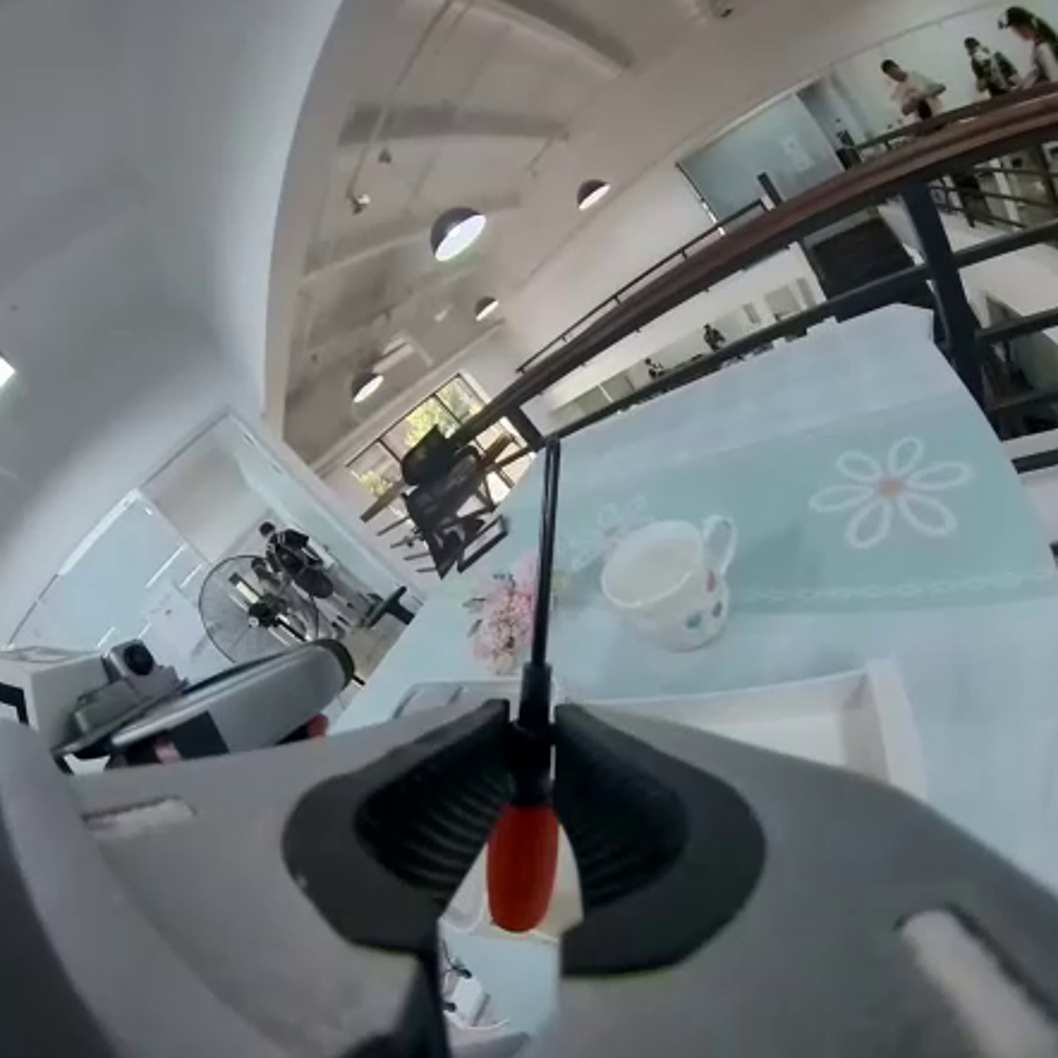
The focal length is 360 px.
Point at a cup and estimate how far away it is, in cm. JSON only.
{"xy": [666, 573], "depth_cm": 33.0}
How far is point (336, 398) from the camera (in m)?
4.869
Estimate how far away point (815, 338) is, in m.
0.537
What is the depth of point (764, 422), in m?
0.484
